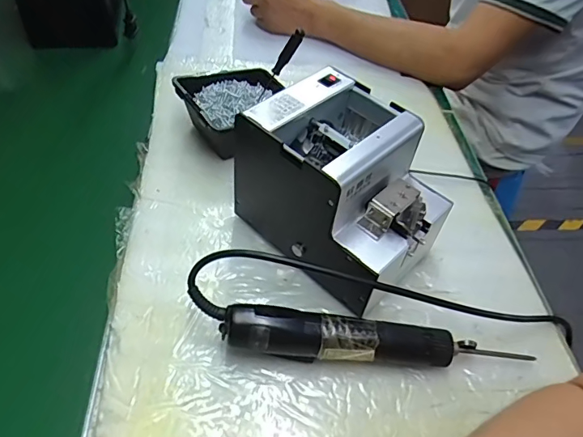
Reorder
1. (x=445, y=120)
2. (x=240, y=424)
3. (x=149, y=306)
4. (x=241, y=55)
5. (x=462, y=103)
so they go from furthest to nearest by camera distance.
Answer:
(x=462, y=103) → (x=241, y=55) → (x=445, y=120) → (x=149, y=306) → (x=240, y=424)

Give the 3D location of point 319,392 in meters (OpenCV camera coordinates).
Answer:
(0.024, 0.149, 0.399)

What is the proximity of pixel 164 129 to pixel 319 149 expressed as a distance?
235 mm

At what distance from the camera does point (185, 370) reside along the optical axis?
401mm

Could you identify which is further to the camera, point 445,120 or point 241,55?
point 241,55

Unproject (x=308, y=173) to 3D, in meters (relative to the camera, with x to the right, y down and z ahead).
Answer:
(0.014, -0.037, 0.390)

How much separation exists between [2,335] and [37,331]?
0.05m

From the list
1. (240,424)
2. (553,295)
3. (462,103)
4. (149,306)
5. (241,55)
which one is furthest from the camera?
(553,295)

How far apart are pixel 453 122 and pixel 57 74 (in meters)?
0.68

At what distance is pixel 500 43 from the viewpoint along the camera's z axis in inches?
28.21

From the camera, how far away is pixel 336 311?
0.46 metres

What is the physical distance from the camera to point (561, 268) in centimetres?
150.9

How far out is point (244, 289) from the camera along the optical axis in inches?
18.32

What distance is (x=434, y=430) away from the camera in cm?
38.5

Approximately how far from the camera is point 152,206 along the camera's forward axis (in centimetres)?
52.4

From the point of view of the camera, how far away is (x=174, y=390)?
38.9 centimetres

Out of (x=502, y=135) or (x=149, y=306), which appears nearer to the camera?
(x=149, y=306)

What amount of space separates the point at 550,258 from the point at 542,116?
807 millimetres

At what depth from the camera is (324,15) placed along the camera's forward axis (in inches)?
31.61

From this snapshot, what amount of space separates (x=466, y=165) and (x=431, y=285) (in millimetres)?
204

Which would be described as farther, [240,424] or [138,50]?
[138,50]

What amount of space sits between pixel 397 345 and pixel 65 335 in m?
0.52

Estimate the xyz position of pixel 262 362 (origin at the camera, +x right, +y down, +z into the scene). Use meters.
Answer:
(-0.025, 0.126, 0.411)
